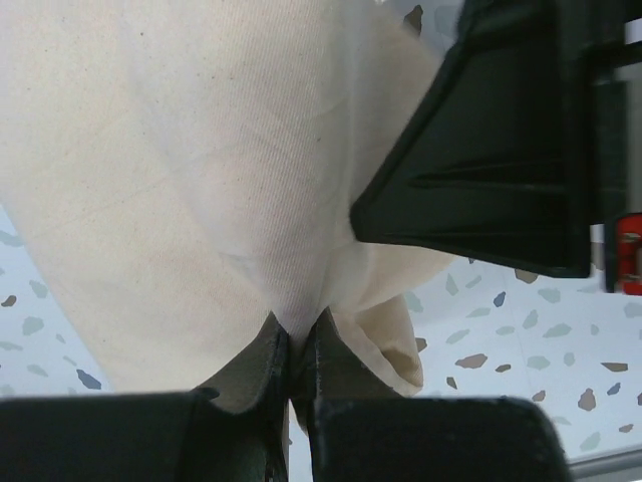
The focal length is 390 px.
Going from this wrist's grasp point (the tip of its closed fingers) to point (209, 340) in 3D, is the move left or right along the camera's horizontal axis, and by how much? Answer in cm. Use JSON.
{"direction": "left", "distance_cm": 5.7}

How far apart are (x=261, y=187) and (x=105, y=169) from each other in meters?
0.113

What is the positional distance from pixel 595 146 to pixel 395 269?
12.5cm

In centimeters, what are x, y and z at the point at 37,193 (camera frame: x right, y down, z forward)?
(-15.8, -2.8, 21.1)

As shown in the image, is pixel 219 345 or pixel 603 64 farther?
pixel 219 345

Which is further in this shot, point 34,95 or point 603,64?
point 34,95

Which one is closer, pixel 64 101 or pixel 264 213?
pixel 264 213

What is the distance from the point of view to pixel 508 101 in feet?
0.314

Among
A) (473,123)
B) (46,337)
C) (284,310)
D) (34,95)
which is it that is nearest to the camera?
(473,123)

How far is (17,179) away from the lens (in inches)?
8.23

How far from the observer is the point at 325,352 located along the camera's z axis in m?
0.096

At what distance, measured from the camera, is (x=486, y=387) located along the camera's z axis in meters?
0.274

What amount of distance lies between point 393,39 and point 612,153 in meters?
0.132

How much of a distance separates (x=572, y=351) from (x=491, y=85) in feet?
0.762

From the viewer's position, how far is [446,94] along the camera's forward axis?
104 millimetres

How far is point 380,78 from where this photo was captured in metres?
0.177

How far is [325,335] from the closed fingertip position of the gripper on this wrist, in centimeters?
4.1

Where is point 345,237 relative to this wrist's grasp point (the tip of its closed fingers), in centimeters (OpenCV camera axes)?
(1.5, -2.7, 0.7)

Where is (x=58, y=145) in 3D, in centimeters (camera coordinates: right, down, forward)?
(-14.1, -5.2, 20.2)

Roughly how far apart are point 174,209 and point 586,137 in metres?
0.178

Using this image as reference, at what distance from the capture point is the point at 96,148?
0.200 m

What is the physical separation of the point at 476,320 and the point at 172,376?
0.636ft

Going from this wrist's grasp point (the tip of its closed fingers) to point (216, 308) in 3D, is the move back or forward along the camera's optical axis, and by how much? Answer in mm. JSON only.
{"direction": "forward", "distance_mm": 59}

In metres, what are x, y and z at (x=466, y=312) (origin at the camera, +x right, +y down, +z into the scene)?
(0.090, 0.044, 0.251)

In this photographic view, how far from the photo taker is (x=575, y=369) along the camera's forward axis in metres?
0.264

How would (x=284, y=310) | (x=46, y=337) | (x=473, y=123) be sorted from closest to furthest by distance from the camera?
1. (x=473, y=123)
2. (x=284, y=310)
3. (x=46, y=337)

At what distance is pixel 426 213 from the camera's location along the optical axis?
12.8 cm
